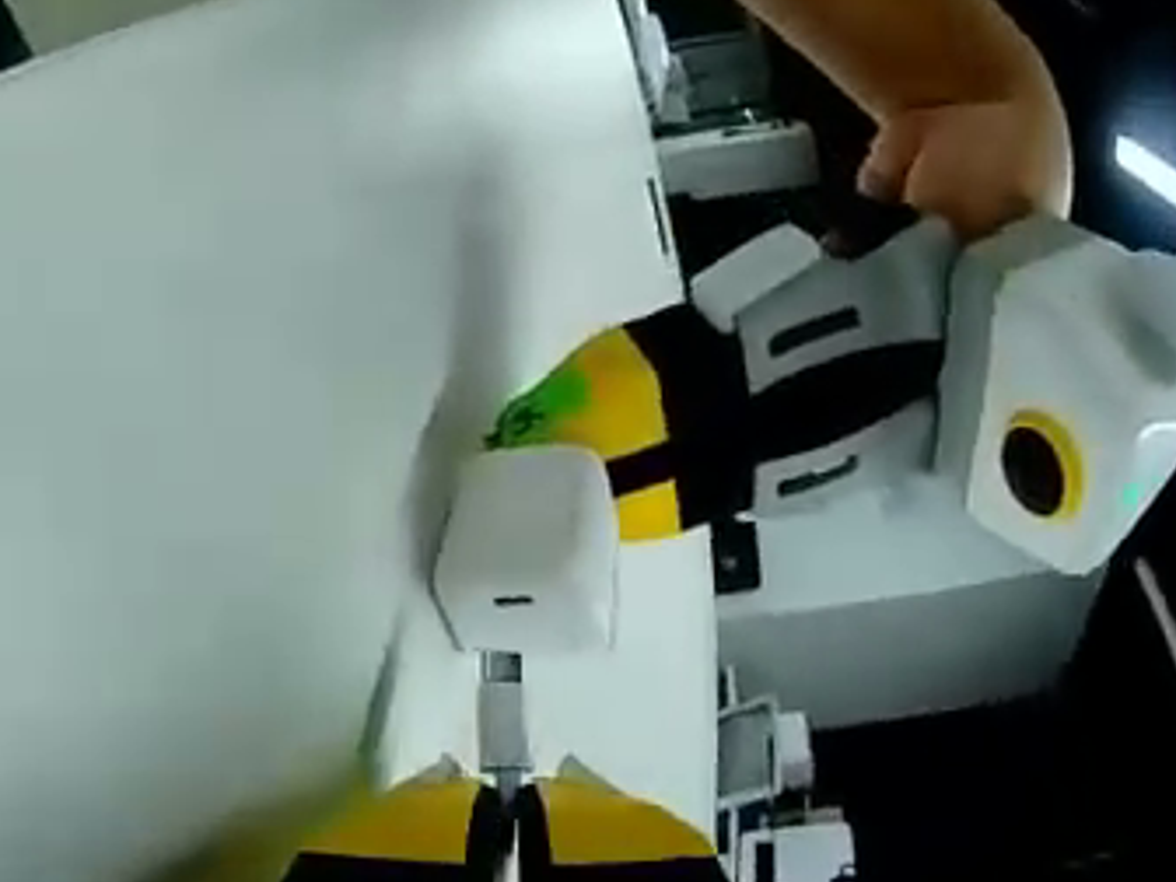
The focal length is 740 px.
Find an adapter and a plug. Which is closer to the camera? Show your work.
Adapter: pixel (526, 551), depth ≈ 14.8 cm
Plug: pixel (498, 715), depth ≈ 12.4 cm
Depths: 12.4 < 14.8
Closer: plug
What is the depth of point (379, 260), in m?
0.160
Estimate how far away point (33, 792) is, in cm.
5.8
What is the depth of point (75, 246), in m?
0.076
